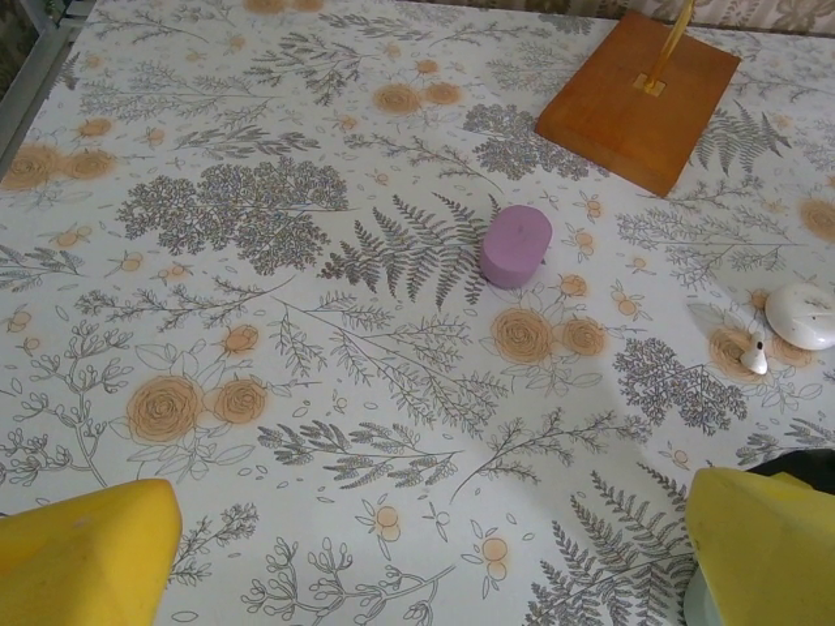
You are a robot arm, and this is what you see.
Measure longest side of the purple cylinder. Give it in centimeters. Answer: 6.1
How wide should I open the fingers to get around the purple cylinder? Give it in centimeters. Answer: 4.1
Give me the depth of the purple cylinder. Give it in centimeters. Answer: 33.1
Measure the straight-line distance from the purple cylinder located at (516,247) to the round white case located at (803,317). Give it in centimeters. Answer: 19.7
